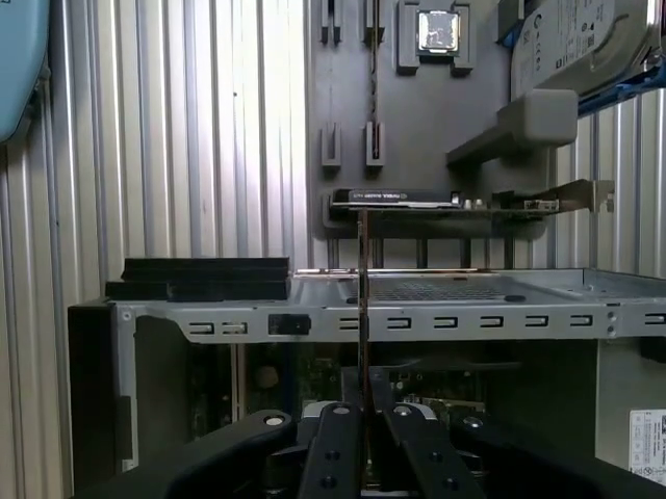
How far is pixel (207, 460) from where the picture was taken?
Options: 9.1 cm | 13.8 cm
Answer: 9.1 cm
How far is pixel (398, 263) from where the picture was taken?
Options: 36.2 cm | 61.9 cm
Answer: 36.2 cm
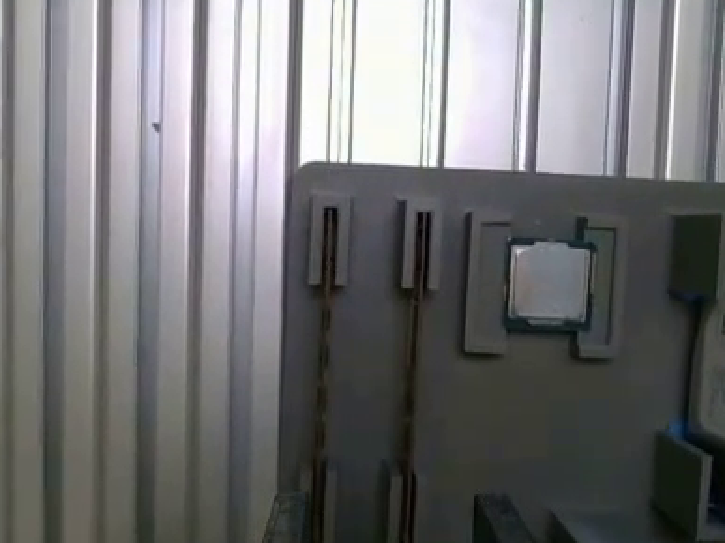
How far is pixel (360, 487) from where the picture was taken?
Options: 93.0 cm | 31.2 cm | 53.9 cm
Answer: 31.2 cm
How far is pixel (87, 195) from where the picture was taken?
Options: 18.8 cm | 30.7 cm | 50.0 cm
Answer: 30.7 cm
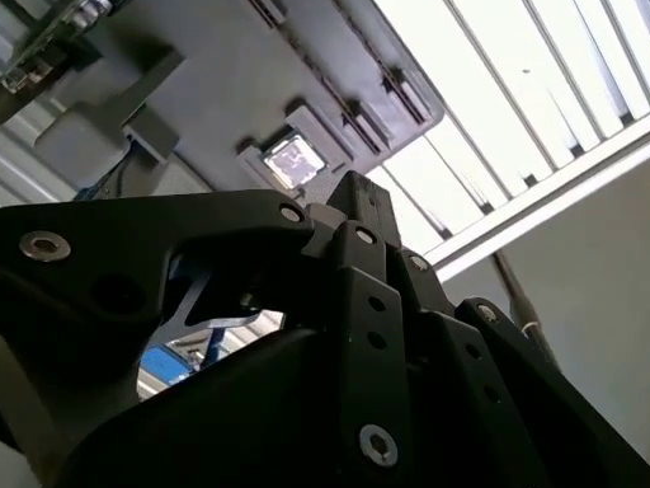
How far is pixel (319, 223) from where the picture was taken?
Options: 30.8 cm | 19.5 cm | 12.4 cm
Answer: 12.4 cm
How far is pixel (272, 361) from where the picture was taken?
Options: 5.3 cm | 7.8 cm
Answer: 7.8 cm
